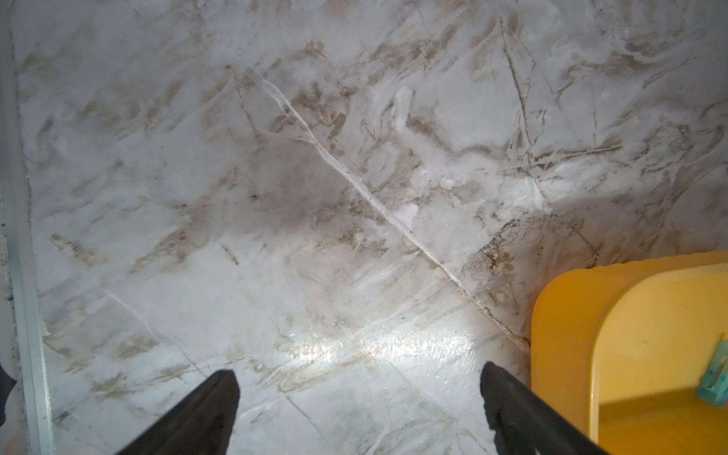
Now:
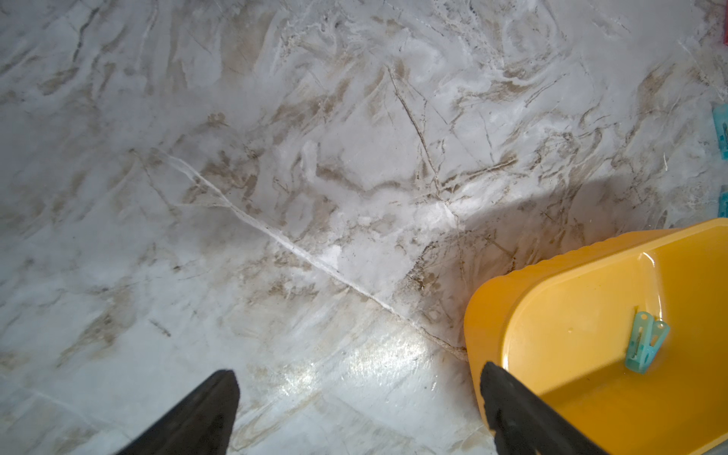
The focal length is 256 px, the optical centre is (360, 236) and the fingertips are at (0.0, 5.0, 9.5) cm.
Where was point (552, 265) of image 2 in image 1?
[647, 266]
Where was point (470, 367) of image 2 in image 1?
[531, 360]
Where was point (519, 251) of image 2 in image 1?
[604, 248]
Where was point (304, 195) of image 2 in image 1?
[390, 144]
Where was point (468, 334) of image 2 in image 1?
[535, 325]
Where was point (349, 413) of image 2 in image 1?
[397, 380]
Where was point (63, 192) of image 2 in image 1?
[158, 99]
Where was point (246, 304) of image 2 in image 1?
[315, 247]
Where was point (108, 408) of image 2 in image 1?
[171, 324]
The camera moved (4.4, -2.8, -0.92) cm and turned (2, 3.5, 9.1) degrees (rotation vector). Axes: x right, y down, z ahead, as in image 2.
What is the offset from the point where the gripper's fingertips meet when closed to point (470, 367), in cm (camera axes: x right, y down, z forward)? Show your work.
Match in image 1: (531, 360)
Lens distortion: small
Corrected for the turn = (531, 360) rotated by (-2, -3.5, -9.1) degrees = (529, 339)
Shift in x = 529 - 470 = 59 px
Pixels from centre = 529 - 360 = 169 px
Depth = (focal length * move right - pixels from centre * move ahead) / shift = (256 * 4.4 - 169 * (-0.92)) / 59 = (1126.4 - (-155.48)) / 59 = 1281.88 / 59 = 21.7 cm
Right of the camera ≈ 9.4 cm
Down from the camera ≈ 10.4 cm
From the fingertips = (right, down, depth) - fingertips = (9.4, 10.4, 21.7) - (0.0, 5.0, 9.5) = (9.4, 5.4, 12.2) cm
Between the fingers? no
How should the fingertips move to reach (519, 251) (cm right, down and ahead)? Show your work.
Match in image 1: (604, 248)
Lens distortion: small
Corrected for the turn = (604, 248) rotated by (-2, -3.5, -9.1) degrees = (575, 221)
Shift in x = 575 - 519 = 56 px
Pixels from centre = 575 - 360 = 215 px
Depth = (focal length * move right - pixels from centre * move ahead) / shift = (256 * 4.4 - 215 * (-0.92)) / 56 = (1126.4 - (-197.8)) / 56 = 1324.2 / 56 = 23.6 cm
Right of the camera = (x - centre x) * depth / focal length = (519 - 360) * 23.6 / 256 = 14.7 cm
Down from the camera = (y - centre y) * depth / focal length = (251 - 236) * 23.6 / 256 = 1.4 cm
From the fingertips = (right, down, depth) - fingertips = (14.7, 1.4, 23.6) - (0.0, 5.0, 9.5) = (14.7, -3.6, 14.1) cm
Between the fingers? no
